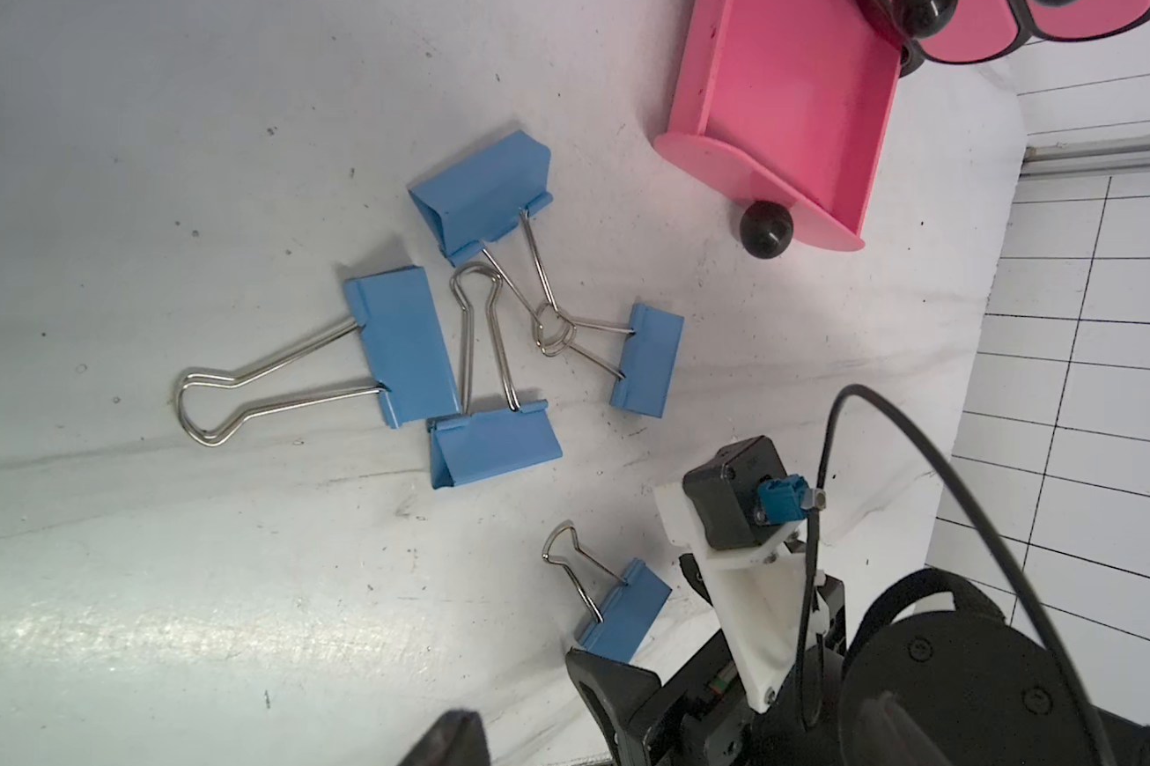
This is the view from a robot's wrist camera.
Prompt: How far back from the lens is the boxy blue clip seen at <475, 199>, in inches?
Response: It's about 8.6 in away.

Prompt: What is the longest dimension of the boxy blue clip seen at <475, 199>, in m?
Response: Best guess, 0.052 m.

